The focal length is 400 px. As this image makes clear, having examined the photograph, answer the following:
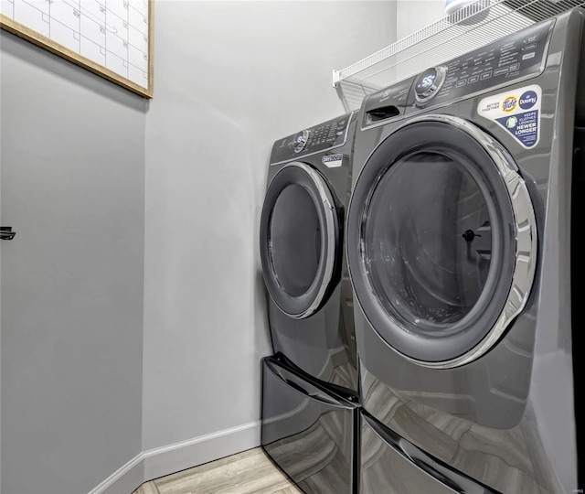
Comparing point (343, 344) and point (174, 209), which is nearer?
point (343, 344)

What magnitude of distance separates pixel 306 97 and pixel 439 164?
112cm

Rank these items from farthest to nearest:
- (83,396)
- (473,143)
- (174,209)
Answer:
(174,209)
(83,396)
(473,143)

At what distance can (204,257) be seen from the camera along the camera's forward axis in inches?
63.3

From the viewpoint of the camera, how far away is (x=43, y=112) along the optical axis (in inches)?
42.1

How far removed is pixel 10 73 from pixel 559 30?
1.24m

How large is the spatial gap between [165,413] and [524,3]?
1942 mm

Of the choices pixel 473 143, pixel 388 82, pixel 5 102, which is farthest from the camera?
pixel 388 82

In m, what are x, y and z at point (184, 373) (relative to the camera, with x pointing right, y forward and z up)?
(-0.43, 1.57, -0.50)

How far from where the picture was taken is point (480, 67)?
889mm

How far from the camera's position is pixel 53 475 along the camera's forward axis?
1.11 metres

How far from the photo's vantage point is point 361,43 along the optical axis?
2.13 m

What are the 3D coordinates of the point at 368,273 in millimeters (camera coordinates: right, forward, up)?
(212, 1104, -75)

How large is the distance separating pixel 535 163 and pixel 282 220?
0.97 m

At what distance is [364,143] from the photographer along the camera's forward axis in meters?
1.16

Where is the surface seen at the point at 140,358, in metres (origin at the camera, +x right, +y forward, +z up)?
(-0.55, 1.45, -0.40)

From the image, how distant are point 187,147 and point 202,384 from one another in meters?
0.95

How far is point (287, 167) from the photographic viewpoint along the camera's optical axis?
4.96ft

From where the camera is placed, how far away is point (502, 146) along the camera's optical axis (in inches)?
31.6

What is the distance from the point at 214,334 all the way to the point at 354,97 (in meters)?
1.40

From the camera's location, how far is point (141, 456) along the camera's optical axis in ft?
4.78

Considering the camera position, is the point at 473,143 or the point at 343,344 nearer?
the point at 473,143

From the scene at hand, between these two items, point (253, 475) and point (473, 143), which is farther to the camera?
point (253, 475)
